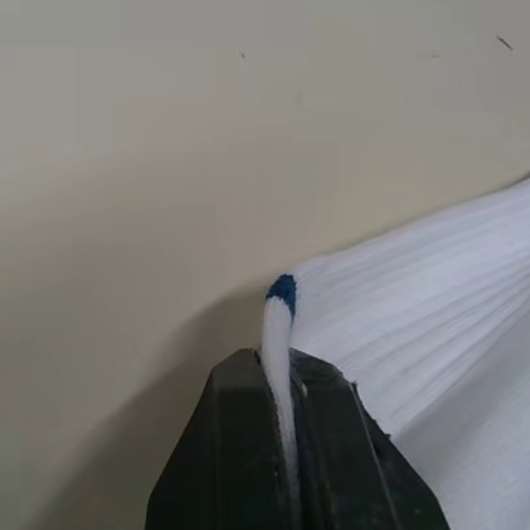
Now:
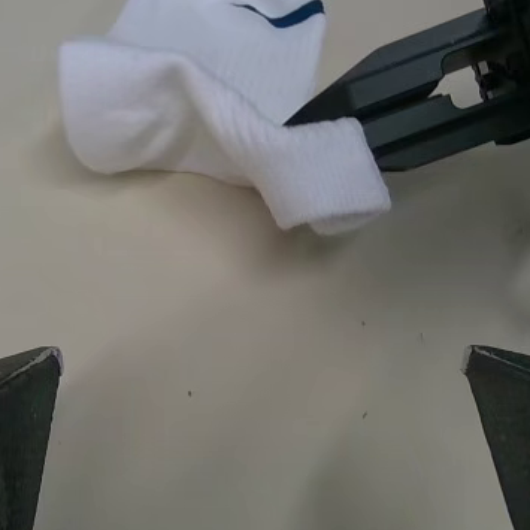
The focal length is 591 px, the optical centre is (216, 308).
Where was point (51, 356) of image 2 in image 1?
on the gripper
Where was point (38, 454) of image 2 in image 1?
on the gripper
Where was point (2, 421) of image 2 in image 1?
on the gripper
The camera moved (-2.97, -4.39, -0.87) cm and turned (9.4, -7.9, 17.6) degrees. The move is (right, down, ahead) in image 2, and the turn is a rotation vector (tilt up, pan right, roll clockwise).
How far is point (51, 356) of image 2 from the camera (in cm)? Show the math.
Same point in image 1: it moves with the camera, so can't triangulate
Depth by eye ≈ 9.8 cm
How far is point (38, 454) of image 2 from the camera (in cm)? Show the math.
Same point in image 1: it moves with the camera, so can't triangulate
Depth by eye ≈ 8.9 cm
